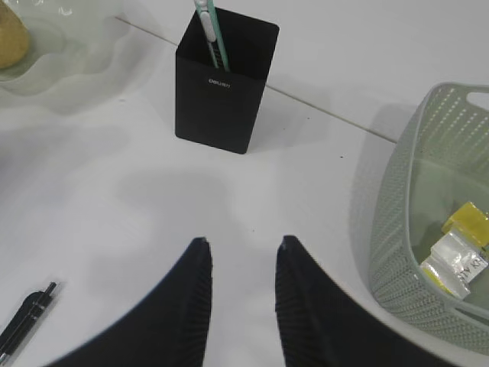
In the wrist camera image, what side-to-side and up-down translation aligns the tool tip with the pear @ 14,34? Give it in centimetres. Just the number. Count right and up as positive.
-21.5, +4.1
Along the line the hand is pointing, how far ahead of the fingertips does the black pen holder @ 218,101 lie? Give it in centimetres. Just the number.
21.5
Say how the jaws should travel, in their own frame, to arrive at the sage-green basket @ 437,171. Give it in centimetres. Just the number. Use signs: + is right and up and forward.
+20.9, -9.2, +25.2
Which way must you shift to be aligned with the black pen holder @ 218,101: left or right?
left
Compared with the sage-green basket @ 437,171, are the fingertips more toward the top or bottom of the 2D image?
Bottom.
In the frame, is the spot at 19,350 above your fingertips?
Nope.
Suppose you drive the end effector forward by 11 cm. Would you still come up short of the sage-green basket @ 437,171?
Yep.
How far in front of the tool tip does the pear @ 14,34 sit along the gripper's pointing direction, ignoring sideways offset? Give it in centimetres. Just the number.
29.4
